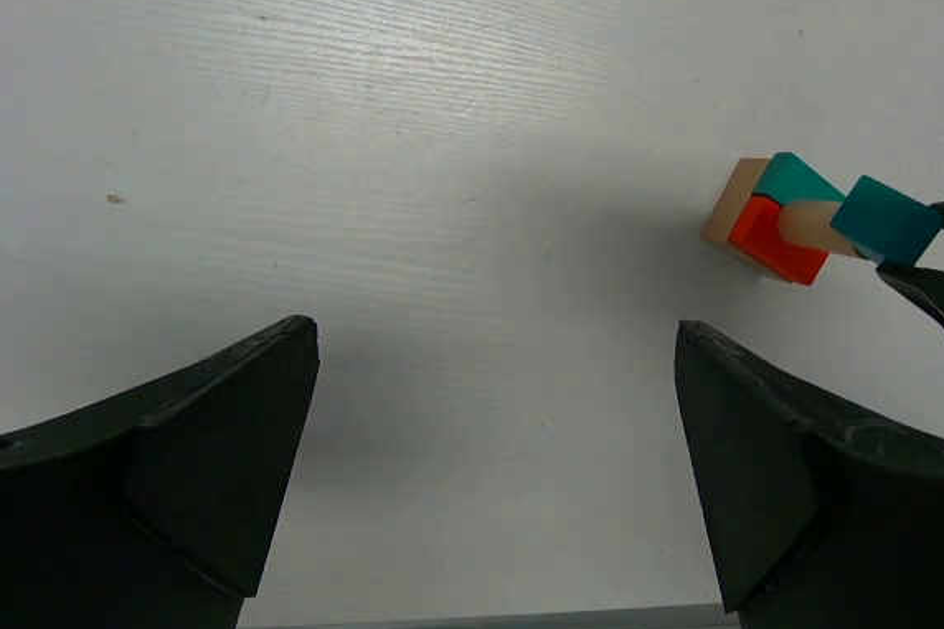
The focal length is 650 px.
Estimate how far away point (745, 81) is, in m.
0.35
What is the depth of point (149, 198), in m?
0.28
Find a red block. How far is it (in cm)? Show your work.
Pixel: (753, 236)
Endpoints: (739, 215), (821, 265)
Span in the image = sqrt((821 - 739)^2 + (265 - 215)^2) = 96 px
True span ≈ 5.1 cm
Distance from the camera = focal length * true span / span in the image = 650 * 5.1 / 96 = 34.5 cm
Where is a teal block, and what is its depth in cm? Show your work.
Pixel: (885, 222)
Endpoints: (869, 258), (901, 193)
Span in the image = sqrt((901 - 869)^2 + (258 - 193)^2) = 72 px
True span ≈ 2.8 cm
Distance from the camera = focal length * true span / span in the image = 650 * 2.8 / 72 = 25.3 cm
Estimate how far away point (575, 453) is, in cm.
35.6
